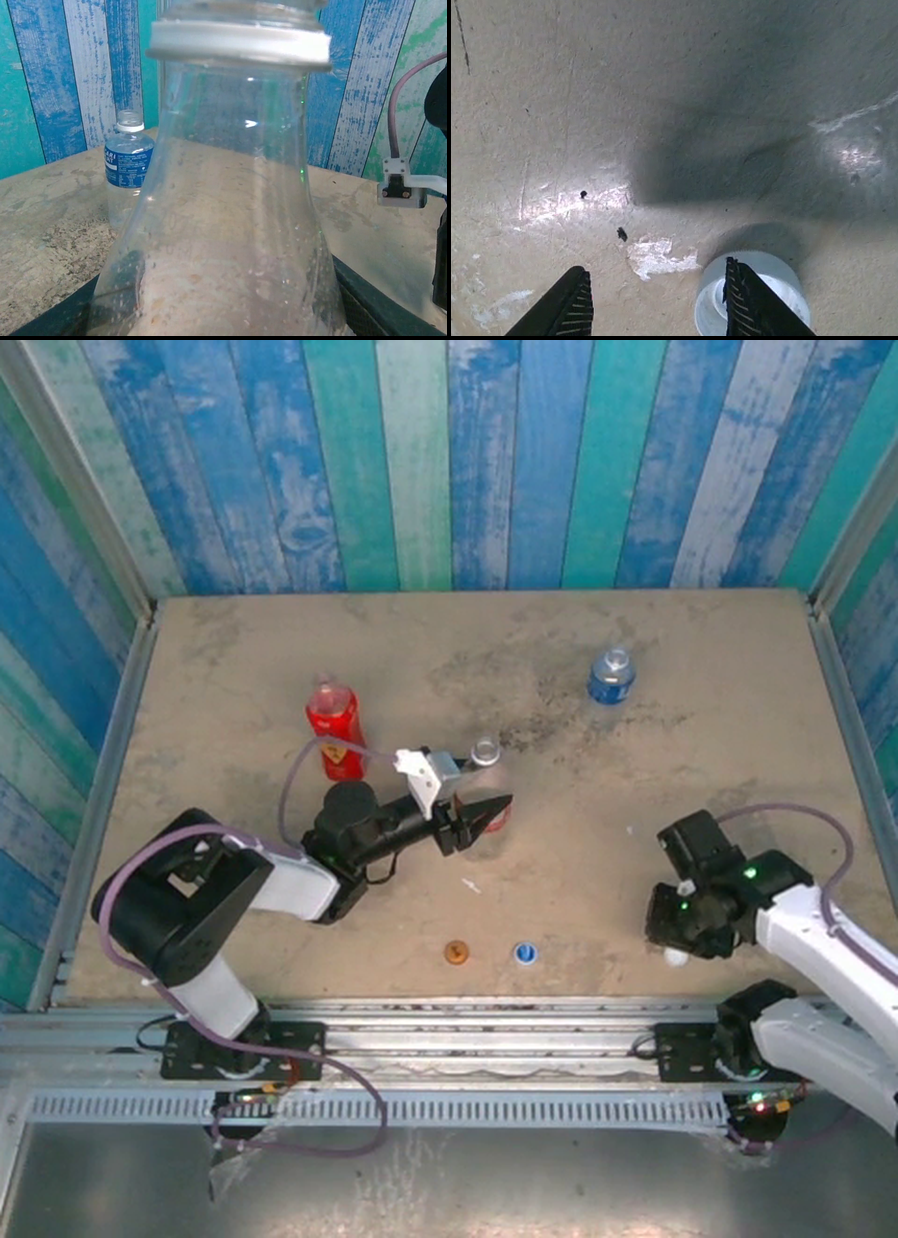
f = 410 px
Prompt: how far till the fingertips are even with the small white scrap @ <664, 256>
Response: 24 mm

Prompt: How far to go forward till I'm level with the white cap @ <780, 273>?
Response: 13 mm

Prompt: In order to align with the white cap @ <780, 273>, should the arm translate left or right?
Response: right

